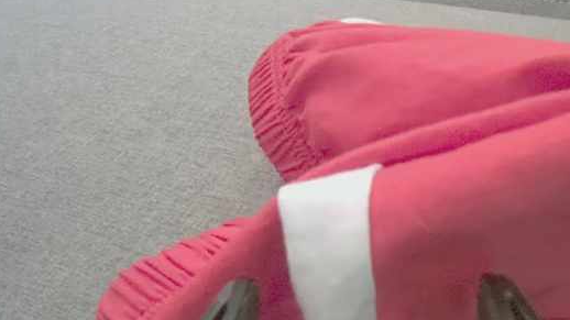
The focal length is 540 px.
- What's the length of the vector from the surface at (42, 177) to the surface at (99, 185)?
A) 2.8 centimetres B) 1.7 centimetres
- A
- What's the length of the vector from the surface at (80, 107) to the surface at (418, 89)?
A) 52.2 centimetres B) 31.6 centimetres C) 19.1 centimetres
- C
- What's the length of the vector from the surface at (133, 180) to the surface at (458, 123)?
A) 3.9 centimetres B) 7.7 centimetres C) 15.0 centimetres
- C
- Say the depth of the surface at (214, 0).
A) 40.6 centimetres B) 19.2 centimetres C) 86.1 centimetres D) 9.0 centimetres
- A
